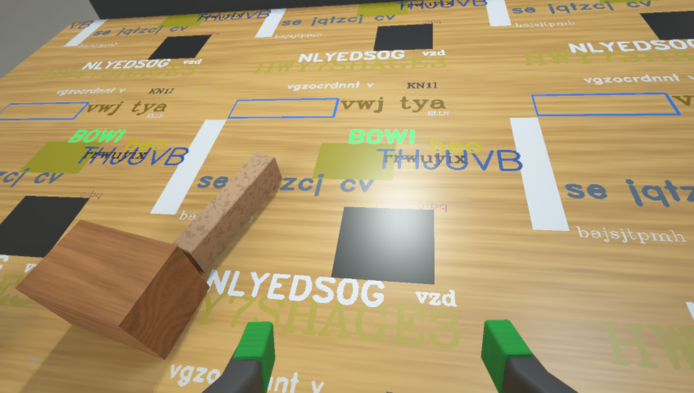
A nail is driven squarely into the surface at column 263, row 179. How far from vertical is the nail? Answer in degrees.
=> 90
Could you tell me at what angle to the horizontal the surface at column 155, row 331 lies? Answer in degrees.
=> 90
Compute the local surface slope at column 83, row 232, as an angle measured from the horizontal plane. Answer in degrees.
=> 0
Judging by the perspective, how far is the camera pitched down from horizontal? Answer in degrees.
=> 48
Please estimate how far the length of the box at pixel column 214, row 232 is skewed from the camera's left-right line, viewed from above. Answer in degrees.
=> 62
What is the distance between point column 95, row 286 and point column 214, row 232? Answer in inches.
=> 3
